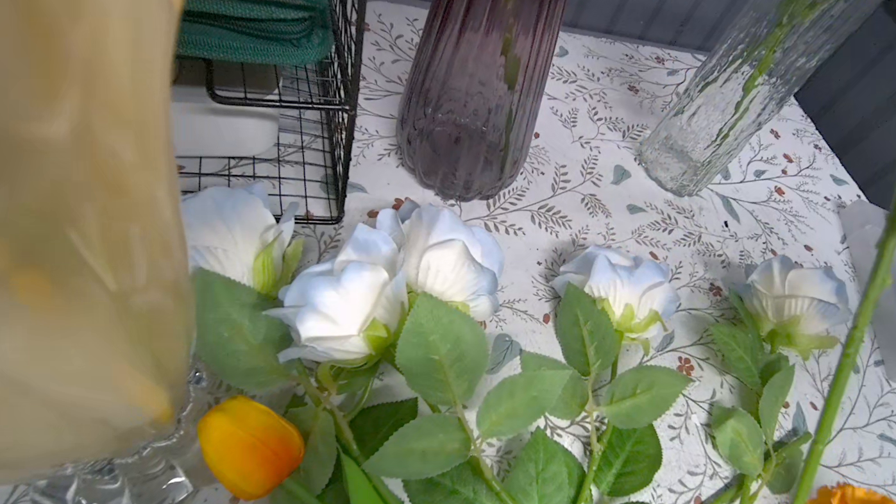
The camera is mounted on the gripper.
Q: Set the gripper width for the orange bud seen at column 251, row 442: how wide is it? Roughly is fine. Say it as you would aloud.
A: Four centimetres.
Q: Estimate depth: the orange bud seen at column 251, row 442. Roughly is fine. Say it as you would aloud.
A: Nineteen centimetres.
